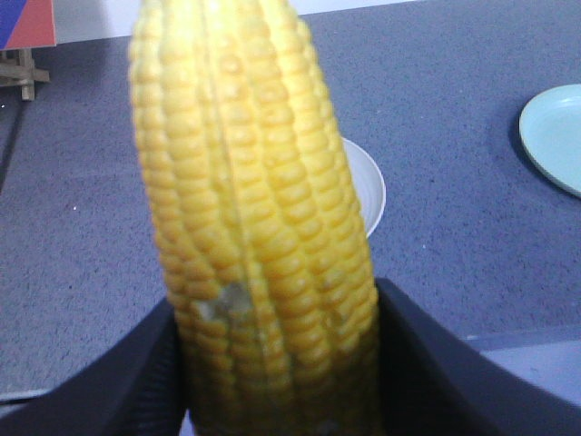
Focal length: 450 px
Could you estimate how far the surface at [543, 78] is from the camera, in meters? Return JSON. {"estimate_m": 0.645}
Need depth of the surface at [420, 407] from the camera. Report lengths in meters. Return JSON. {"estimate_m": 0.084}
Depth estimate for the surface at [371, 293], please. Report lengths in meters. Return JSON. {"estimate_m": 0.103}
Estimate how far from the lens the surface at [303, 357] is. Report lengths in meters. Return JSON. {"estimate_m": 0.093}
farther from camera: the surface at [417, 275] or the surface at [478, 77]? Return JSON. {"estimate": "surface at [478, 77]"}
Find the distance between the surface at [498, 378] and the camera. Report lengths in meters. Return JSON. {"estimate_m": 0.074}
